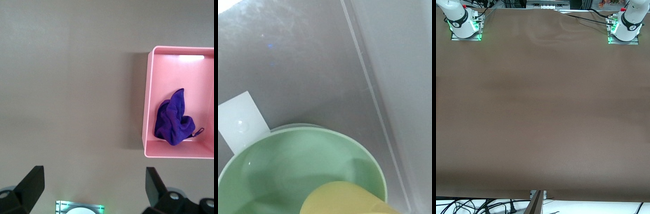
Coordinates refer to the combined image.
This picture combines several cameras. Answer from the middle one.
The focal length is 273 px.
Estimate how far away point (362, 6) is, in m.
0.19
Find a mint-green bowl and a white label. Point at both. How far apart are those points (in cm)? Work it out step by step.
Mint-green bowl: pixel (289, 187), depth ~ 23.4 cm
White label: pixel (235, 120), depth ~ 20.8 cm
Offset across the image ~ 6.7 cm
Depth offset = 23.4 - 20.8 = 2.6 cm
Straight-line distance = sqrt(offset across the image**2 + depth offset**2) = sqrt(6.7**2 + 2.6**2) = 7.2 cm
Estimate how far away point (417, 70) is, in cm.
19.0
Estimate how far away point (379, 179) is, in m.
0.19
